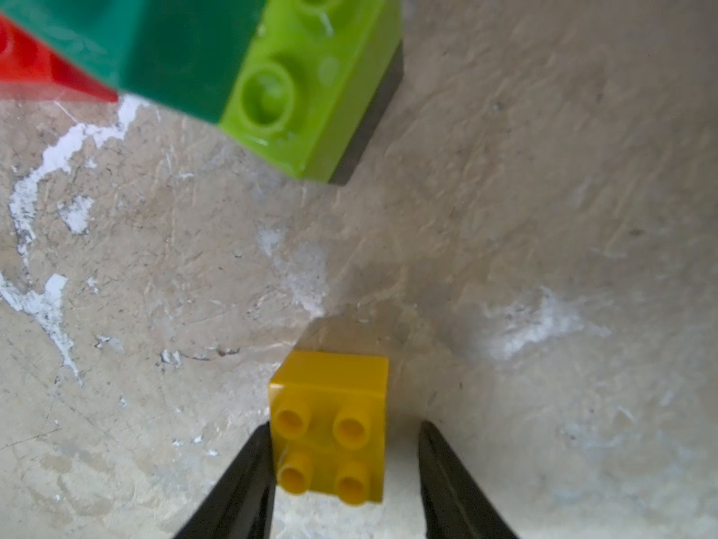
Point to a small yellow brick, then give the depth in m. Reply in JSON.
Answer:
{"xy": [330, 430], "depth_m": 0.082}

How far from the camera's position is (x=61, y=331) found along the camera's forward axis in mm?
115

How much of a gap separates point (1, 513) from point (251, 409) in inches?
6.48

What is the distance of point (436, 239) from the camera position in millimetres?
86

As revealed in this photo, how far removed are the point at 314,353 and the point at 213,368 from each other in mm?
40

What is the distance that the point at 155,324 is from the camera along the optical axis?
0.11 metres

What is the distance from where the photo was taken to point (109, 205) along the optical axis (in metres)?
0.10

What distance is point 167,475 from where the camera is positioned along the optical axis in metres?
0.12

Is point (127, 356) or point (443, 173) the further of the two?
point (127, 356)

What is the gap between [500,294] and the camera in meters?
0.09

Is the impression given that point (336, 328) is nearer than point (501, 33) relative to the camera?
No

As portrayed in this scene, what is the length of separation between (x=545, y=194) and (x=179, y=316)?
11.9 cm

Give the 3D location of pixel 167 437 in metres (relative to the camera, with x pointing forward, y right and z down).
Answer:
(0.117, -0.077, 0.062)

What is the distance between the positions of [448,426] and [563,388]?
3.4 centimetres

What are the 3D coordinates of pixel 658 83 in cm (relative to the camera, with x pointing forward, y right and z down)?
(7.2, 6.7, -3.9)

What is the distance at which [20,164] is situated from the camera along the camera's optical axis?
10.3cm

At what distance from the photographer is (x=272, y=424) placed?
0.08 metres
